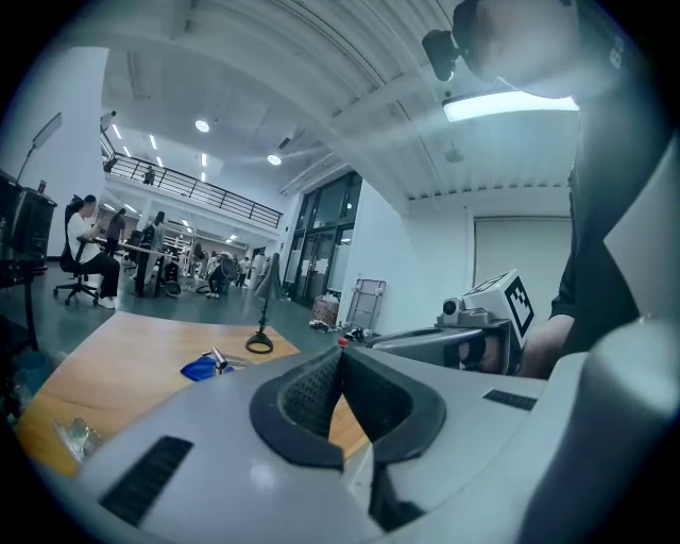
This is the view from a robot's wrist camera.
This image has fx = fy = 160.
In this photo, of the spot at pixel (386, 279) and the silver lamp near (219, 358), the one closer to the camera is the silver lamp near (219, 358).
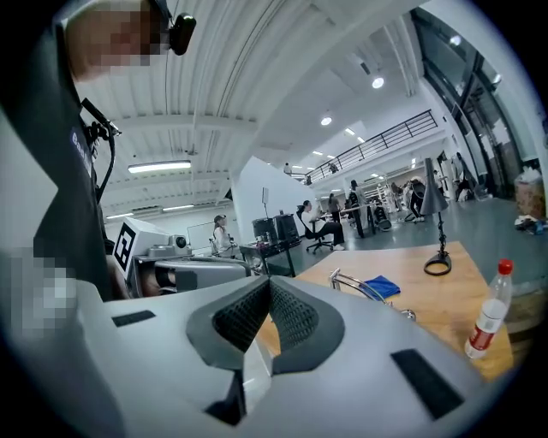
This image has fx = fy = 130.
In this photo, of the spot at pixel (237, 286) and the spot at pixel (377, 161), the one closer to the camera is the spot at pixel (237, 286).
